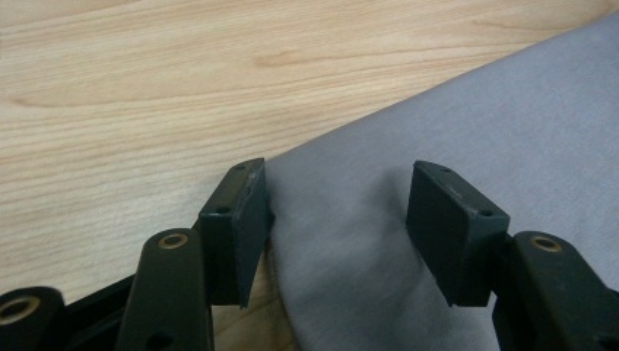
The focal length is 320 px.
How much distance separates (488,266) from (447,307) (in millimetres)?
23

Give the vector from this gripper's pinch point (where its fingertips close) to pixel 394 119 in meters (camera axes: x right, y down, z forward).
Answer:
(0.021, -0.028, 0.002)

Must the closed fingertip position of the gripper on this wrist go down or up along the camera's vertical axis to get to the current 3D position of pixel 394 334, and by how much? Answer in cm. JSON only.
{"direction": "down", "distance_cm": 3.4}

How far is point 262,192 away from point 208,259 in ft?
0.085

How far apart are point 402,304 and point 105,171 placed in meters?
0.107

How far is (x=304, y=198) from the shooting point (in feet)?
0.316

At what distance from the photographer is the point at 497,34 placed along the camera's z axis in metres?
0.165

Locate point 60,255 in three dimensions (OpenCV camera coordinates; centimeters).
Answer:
(-7.9, 2.5, 9.9)

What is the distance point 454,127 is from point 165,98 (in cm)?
11.4

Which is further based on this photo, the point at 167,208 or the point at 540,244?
the point at 167,208

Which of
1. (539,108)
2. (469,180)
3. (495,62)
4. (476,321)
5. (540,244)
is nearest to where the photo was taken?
(540,244)

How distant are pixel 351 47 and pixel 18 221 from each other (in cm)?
14.5

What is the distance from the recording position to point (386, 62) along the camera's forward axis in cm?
14.8

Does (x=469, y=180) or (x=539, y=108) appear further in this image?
(x=539, y=108)

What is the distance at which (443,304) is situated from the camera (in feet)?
0.284

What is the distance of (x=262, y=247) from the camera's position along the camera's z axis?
0.086 m

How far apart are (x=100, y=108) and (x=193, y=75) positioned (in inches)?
1.50

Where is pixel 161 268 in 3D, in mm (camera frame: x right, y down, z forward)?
(-27, 17, 58)

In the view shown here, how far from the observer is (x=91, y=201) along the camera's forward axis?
10.7cm

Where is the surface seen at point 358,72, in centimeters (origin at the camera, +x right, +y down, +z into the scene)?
(2.2, -4.7, 14.4)

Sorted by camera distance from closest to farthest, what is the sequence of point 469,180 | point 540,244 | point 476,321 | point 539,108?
1. point 540,244
2. point 476,321
3. point 469,180
4. point 539,108

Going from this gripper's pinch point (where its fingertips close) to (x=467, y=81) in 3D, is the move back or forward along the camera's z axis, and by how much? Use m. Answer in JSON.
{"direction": "forward", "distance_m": 0.025}

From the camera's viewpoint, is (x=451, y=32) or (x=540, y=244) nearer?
(x=540, y=244)

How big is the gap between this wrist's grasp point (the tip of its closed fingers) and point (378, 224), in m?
0.022

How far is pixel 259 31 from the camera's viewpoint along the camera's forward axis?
0.486 feet

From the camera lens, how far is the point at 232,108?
0.128 m

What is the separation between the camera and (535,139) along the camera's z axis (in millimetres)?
121
